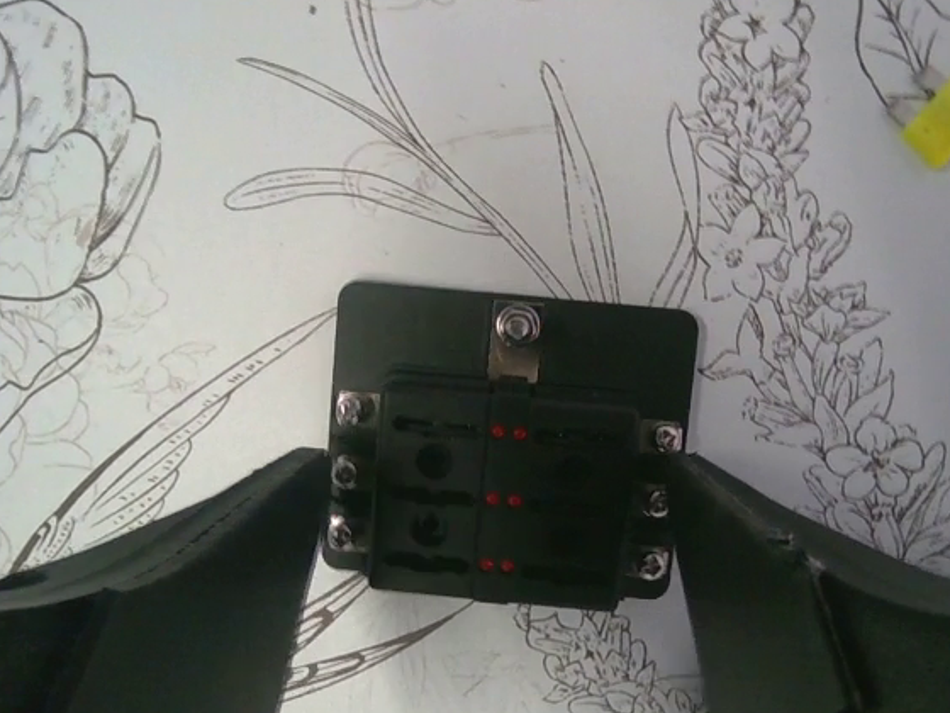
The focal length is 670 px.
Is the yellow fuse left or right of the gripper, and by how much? 10.9 centimeters to the right
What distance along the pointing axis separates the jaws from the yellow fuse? 6.5 centimeters
